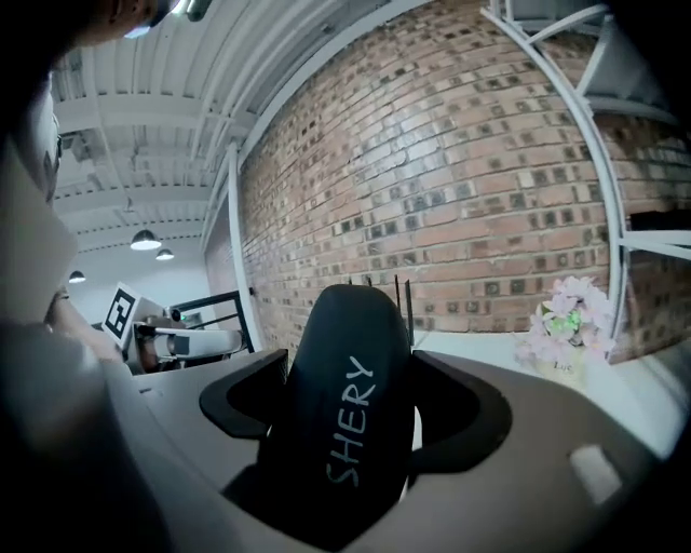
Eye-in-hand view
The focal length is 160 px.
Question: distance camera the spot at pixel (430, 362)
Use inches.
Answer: About 3.2 inches.

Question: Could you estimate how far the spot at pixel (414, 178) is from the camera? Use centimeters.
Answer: About 48.5 centimeters.

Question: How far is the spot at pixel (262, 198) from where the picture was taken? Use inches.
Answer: About 46.0 inches.

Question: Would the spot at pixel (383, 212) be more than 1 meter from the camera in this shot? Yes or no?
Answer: No.

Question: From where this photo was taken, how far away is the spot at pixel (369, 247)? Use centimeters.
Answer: About 63.8 centimeters.

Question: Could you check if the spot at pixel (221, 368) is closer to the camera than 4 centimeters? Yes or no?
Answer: No.

